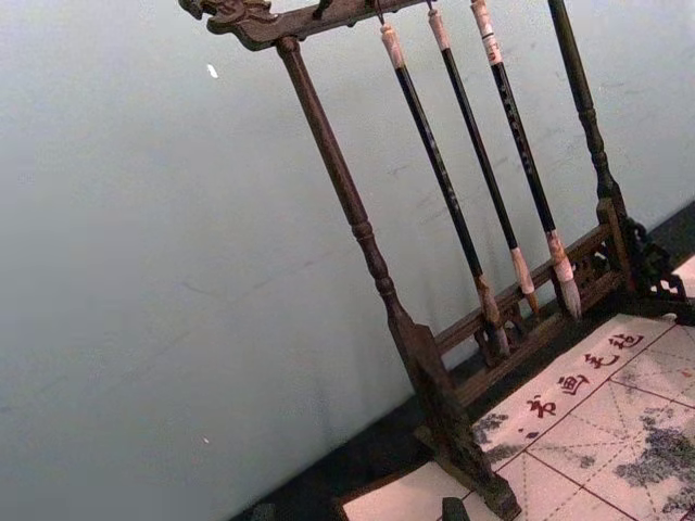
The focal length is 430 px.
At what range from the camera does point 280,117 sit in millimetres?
345

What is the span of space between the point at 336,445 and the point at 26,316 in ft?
0.925

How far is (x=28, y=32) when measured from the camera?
28.4 centimetres

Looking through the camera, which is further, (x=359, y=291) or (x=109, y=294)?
(x=359, y=291)

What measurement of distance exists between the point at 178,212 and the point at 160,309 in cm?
8.0

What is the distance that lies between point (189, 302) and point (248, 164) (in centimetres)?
12.1

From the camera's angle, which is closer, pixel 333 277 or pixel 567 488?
pixel 567 488

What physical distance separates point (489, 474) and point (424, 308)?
0.204 m

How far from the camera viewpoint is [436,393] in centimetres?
23.5

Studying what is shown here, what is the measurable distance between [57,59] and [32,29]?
0.068ft

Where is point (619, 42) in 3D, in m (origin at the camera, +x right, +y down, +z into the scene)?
(0.288, -0.225, 0.451)

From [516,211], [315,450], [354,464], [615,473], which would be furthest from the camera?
[516,211]

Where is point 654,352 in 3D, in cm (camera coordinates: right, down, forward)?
(19.5, 6.3, 27.1)

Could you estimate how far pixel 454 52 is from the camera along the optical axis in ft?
1.272

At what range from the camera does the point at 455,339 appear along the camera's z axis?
275 millimetres

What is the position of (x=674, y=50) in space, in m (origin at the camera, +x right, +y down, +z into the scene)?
(0.370, -0.231, 0.482)

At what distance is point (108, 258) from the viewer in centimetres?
32.3

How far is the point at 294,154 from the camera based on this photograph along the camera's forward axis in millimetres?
354

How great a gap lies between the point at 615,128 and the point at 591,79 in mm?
63

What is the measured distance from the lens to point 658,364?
262 mm

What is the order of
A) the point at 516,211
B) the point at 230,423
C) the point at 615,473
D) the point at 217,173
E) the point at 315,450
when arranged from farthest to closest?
the point at 516,211, the point at 315,450, the point at 230,423, the point at 217,173, the point at 615,473

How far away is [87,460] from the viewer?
341 mm

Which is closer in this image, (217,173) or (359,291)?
(217,173)
